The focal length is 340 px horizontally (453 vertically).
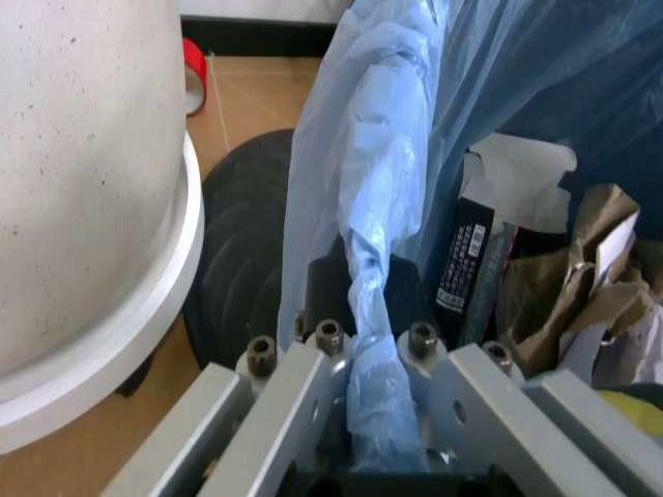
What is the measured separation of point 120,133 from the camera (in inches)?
8.39

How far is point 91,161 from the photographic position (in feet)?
0.66

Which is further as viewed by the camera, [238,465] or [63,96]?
[63,96]

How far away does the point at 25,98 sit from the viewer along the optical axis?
15.5 cm

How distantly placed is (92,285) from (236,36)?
556mm

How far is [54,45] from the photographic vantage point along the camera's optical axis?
0.513 ft

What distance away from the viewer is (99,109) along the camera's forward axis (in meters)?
0.19

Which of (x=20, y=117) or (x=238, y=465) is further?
(x=20, y=117)

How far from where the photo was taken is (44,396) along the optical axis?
0.915ft

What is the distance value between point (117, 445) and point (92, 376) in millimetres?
115

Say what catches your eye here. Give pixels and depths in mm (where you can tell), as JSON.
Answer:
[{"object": "dark wall", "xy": [264, 37], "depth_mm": 699}, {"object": "bunched bag", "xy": [377, 218]}]

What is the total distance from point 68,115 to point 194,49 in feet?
1.38

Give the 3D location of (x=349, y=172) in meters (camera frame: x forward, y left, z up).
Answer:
(0.116, -0.007, 0.021)

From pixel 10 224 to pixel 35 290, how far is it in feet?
0.15

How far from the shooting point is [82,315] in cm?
25.4

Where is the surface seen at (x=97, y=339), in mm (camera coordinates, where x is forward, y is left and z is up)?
(300, 211, -58)

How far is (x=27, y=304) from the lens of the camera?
0.21 m

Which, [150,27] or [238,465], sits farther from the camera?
[150,27]
